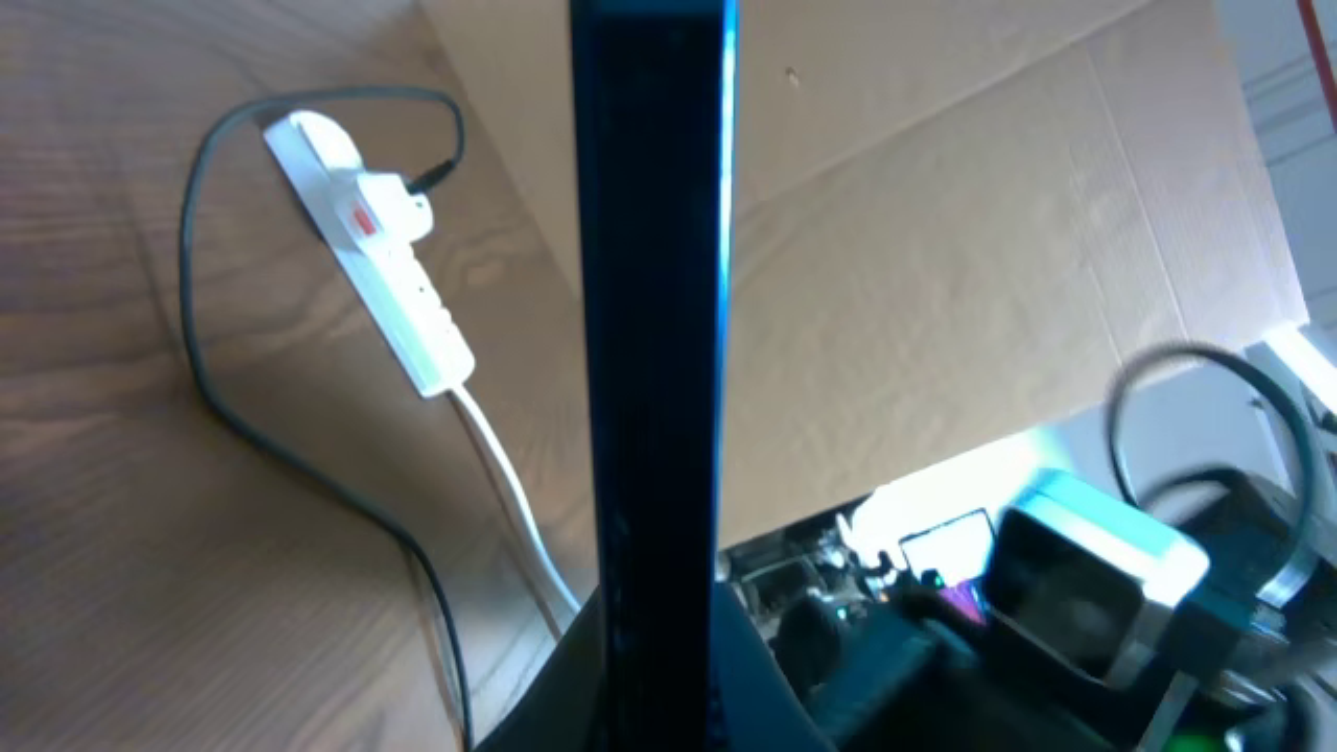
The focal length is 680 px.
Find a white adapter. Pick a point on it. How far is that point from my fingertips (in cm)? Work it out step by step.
Where the fingertips would meet: at (666, 617), depth ≈ 9.5 cm
White adapter: at (368, 218), depth ≈ 43.4 cm
Forward = object depth - fingertip depth = 43.4 - 9.5 = 33.9 cm
Right of the fingertips ≈ -19.5 cm
Down from the fingertips ≈ -13.6 cm
Straight-line distance = sqrt(forward^2 + right^2 + down^2) = sqrt(33.9^2 + (-19.5)^2 + (-13.6)^2) = 41.4 cm
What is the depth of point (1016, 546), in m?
0.181
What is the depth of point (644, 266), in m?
0.052
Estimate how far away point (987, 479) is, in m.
2.823
